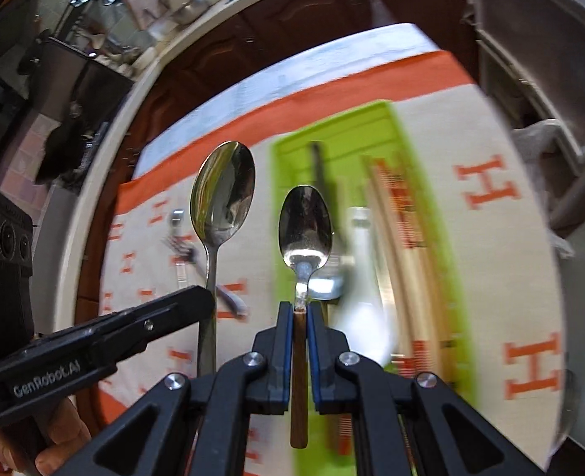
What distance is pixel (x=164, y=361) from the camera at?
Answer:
26.9cm
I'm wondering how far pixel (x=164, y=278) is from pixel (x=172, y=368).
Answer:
12.3cm
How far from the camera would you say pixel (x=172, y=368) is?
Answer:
25.8cm
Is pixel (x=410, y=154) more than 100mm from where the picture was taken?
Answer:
yes
